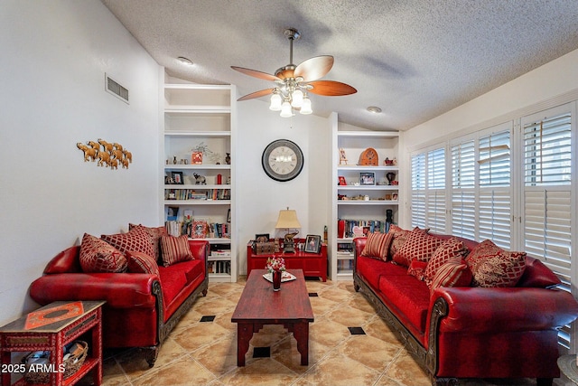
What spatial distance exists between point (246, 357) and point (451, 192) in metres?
2.98

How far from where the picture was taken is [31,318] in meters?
1.76

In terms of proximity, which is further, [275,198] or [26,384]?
[275,198]

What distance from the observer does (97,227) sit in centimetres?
280

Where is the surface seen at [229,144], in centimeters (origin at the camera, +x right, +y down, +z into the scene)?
(-101, -83, 466)

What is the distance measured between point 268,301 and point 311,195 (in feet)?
8.94

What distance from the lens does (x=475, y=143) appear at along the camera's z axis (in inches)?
117

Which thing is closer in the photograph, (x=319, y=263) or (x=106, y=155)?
(x=106, y=155)

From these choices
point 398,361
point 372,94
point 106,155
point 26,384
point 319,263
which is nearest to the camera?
point 26,384

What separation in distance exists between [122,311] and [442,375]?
2.38 metres

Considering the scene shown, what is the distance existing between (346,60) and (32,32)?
2648 millimetres

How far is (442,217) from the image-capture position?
3.59m

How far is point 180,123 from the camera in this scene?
470cm

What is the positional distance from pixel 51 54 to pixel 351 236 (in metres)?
4.32

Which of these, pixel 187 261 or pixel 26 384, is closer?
pixel 26 384

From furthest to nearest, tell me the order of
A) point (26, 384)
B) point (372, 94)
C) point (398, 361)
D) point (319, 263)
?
point (319, 263), point (372, 94), point (398, 361), point (26, 384)

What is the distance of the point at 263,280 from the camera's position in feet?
9.75

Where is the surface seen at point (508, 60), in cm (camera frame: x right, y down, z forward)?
(180, -109, 225)

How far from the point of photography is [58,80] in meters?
2.30

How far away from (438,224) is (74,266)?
408 centimetres

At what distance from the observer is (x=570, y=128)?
2012 mm

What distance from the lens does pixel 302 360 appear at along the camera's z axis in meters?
2.20

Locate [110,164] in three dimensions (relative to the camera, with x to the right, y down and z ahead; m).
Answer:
(-1.95, -0.31, 3.00)
